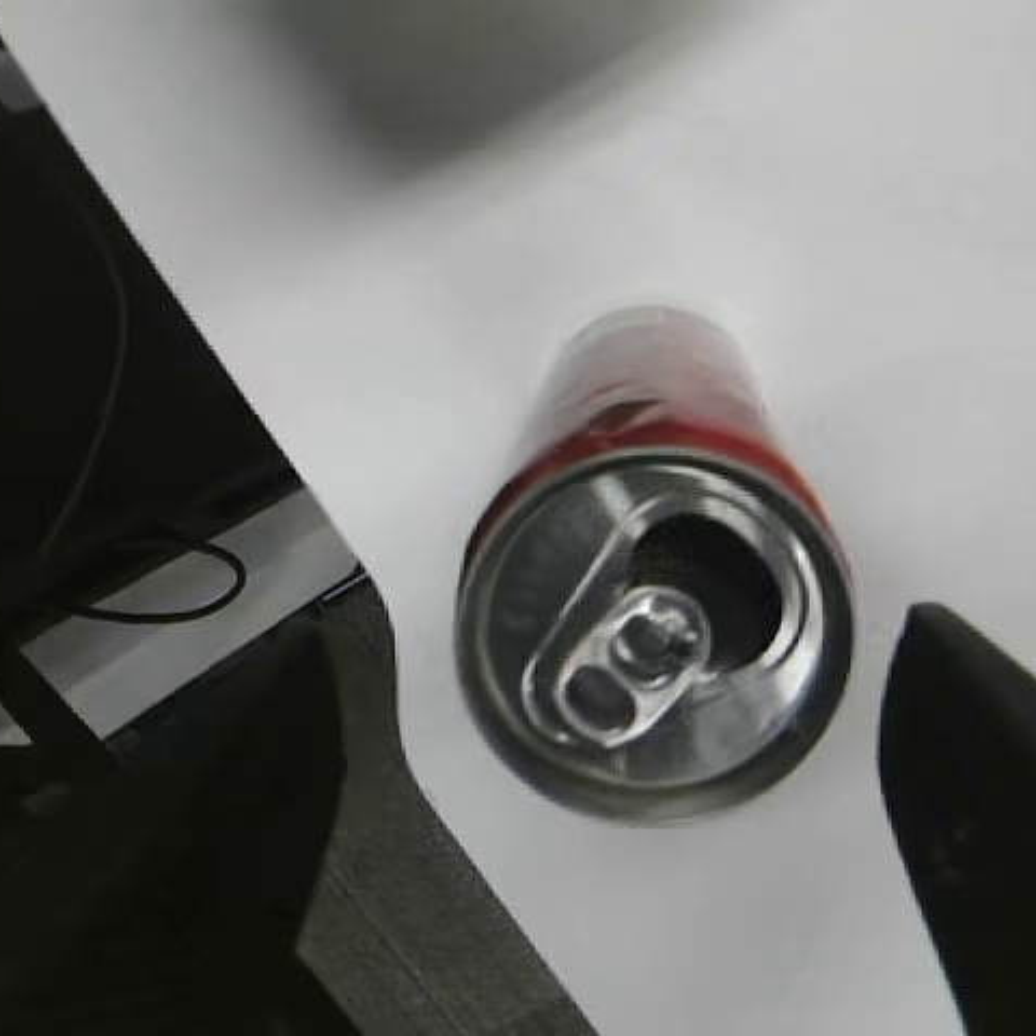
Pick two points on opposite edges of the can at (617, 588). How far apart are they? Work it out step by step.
True span ≈ 5.3 cm
Endpoints: (460, 673), (808, 487)
Span in pixels = √((808 − 460)² + (673 − 487)²) = 395 px
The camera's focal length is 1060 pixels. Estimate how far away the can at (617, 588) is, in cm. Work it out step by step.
Depth = focal length × true span / span in pixels = 1060 × 5.3 / 395 = 14.2 cm
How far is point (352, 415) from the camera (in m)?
0.276
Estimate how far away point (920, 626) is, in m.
0.113
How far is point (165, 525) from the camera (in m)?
0.588
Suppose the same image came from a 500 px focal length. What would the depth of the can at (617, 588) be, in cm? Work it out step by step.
Depth = focal length × true span / span in pixels = 500 × 5.3 / 395 = 6.7 cm
